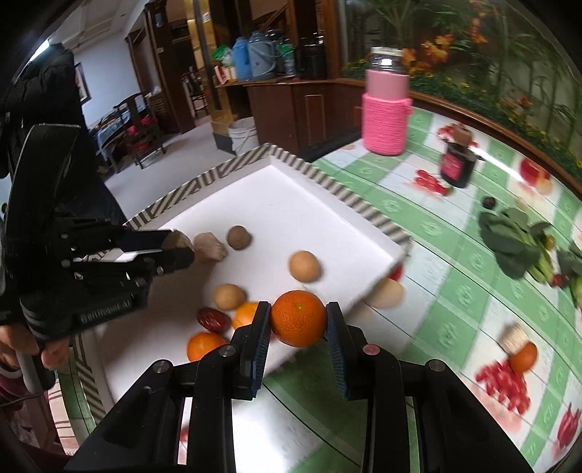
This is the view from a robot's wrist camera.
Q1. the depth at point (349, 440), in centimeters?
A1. 11.5

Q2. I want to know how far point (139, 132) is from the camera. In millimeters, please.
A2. 2001

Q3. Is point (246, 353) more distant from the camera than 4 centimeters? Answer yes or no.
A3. yes

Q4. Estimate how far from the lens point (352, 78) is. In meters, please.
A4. 0.962

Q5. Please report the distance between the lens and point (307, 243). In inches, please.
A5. 8.7

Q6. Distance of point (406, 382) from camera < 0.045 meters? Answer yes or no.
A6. no

